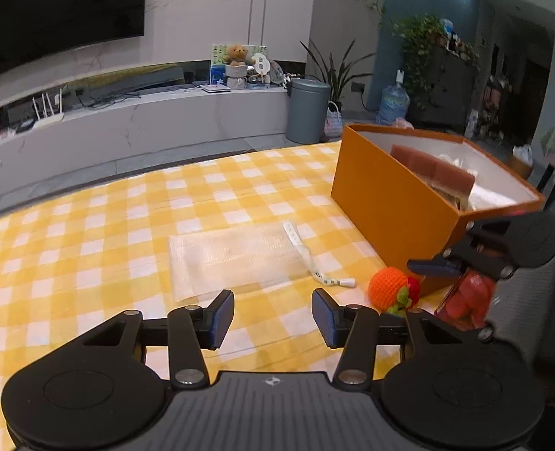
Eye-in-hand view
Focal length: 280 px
**nearer the camera? the point at (427, 35) or the point at (148, 308)**
The point at (148, 308) is closer to the camera.

**Would you say the point at (99, 190) or the point at (447, 123) is farther from the camera?**
The point at (447, 123), by depth.

**What's the range from the camera to the point at (454, 47) in feet?**
Approximately 7.3 ft.

